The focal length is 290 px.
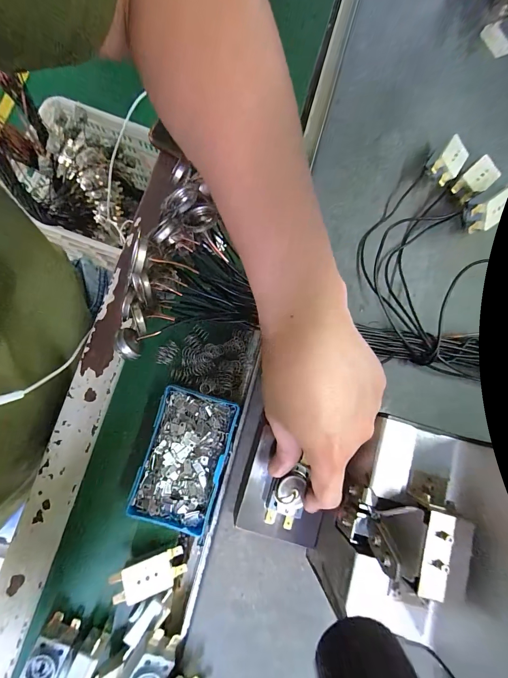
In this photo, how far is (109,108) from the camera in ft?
2.336

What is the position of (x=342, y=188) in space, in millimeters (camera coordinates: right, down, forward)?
(93, -158, 309)

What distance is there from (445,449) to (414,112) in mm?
382

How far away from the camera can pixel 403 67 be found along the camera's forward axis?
35.9cm

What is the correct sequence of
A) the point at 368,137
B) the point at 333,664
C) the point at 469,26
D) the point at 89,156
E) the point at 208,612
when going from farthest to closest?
1. the point at 89,156
2. the point at 469,26
3. the point at 368,137
4. the point at 208,612
5. the point at 333,664

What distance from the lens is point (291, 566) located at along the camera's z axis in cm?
24.6

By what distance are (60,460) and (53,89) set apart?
0.867m

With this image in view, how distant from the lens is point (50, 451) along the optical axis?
0.268 metres

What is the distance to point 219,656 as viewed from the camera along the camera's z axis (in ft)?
0.752

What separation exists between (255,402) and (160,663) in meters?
0.204

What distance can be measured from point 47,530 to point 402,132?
541 millimetres

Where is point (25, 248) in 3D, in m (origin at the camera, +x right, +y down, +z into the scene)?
(-0.173, -0.068, 0.222)

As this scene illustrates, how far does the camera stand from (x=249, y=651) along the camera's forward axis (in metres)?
0.232

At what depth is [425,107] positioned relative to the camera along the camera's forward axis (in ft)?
1.166

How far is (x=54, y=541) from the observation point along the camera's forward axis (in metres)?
0.257

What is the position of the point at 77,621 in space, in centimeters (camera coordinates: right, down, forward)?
(-14.8, 23.7, 24.5)

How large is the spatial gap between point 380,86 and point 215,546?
1.663 ft

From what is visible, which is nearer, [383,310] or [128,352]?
[128,352]

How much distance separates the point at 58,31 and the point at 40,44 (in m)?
0.014

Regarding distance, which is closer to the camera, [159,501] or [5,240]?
[5,240]

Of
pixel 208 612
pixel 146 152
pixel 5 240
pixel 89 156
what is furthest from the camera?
pixel 146 152

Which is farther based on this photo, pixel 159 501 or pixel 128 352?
pixel 159 501

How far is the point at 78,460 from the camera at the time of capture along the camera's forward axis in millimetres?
270
